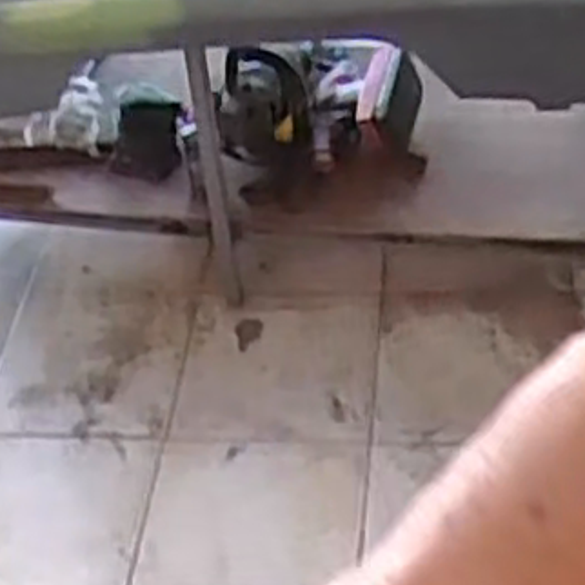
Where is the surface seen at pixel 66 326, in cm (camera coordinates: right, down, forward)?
(-36.6, 5.3, 207.2)

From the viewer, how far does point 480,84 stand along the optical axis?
153.1 centimetres

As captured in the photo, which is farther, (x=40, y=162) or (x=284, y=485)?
(x=40, y=162)

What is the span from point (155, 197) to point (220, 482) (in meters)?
0.494

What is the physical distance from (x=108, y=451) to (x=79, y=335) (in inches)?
10.20

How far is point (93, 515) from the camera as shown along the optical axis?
1.782 metres

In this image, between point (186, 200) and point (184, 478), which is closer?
point (184, 478)

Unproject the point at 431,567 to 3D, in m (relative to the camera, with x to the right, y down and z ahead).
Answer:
(0.033, 0.065, 0.308)

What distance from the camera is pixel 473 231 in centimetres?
190.9

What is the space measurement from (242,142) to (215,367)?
384 millimetres

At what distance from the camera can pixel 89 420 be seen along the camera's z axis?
190.4 centimetres

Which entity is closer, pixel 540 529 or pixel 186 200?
pixel 540 529

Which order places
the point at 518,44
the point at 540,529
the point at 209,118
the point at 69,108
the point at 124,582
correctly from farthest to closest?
the point at 69,108 > the point at 209,118 > the point at 124,582 > the point at 518,44 > the point at 540,529

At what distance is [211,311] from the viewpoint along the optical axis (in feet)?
6.643

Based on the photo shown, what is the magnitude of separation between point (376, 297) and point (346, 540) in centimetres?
42.8

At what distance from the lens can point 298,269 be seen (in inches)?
78.45

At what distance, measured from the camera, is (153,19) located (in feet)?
5.209

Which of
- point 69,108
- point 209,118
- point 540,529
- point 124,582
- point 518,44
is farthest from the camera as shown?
point 69,108

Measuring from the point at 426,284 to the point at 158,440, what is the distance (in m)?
0.485

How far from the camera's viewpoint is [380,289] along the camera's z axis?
199.8cm

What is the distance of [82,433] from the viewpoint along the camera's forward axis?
74.46 inches

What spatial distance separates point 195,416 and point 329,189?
403 millimetres

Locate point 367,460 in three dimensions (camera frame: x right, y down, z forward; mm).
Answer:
(105, 232, 1799)
